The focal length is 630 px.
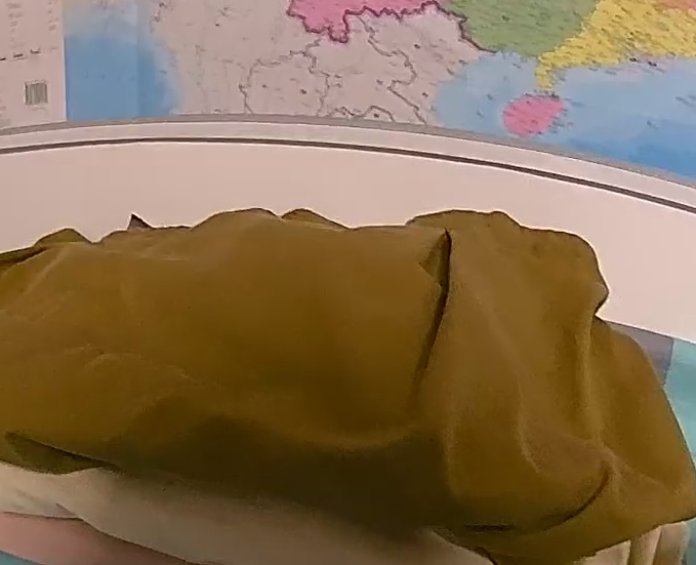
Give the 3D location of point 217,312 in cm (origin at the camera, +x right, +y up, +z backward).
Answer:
(-4.8, -1.0, -23.1)

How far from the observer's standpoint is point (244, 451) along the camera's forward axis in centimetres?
18.2

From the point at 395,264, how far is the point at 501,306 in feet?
0.157

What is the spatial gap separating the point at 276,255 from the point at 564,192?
0.228 metres

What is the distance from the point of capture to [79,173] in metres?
0.502

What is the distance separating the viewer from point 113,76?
1.529 feet

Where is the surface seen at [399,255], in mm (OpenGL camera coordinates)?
(21, 11, -265)

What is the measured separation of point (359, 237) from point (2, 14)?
0.435 metres

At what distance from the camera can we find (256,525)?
0.197m

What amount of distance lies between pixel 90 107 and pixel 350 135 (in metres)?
0.220

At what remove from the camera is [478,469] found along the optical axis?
0.177 meters

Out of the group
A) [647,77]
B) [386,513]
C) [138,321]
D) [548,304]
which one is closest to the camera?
[386,513]

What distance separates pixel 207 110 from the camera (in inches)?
17.86

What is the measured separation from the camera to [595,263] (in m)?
0.340

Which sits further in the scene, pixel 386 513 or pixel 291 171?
pixel 291 171

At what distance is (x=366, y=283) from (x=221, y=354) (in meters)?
0.063

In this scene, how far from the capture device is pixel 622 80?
362mm

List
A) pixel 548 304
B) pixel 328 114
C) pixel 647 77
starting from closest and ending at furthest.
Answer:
pixel 548 304 → pixel 647 77 → pixel 328 114

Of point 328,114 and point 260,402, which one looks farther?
point 328,114

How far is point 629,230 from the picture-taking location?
39.7 cm

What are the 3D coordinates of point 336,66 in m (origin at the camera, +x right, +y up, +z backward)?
(-0.006, 0.149, -0.415)

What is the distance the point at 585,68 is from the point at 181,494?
338mm

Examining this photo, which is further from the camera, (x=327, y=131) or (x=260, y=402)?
(x=327, y=131)
